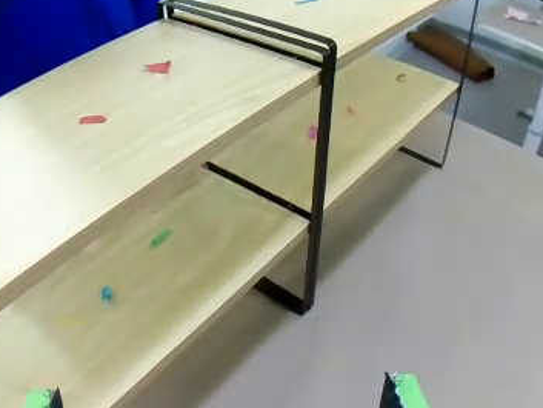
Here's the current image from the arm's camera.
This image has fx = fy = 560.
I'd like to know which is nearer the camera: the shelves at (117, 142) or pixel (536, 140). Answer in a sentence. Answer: In the comparison between the shelves at (117, 142) and pixel (536, 140), the closer to the camera is the shelves at (117, 142).
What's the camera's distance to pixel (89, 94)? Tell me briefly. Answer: From the lens, pixel (89, 94) is about 44.0 centimeters away.
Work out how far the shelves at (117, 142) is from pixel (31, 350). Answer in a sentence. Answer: The distance from the shelves at (117, 142) to pixel (31, 350) is 21.8 centimeters.
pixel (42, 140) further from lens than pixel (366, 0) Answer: no
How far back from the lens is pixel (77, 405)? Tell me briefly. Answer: Along the camera's viewing axis, pixel (77, 405) is 42.1 centimeters out.
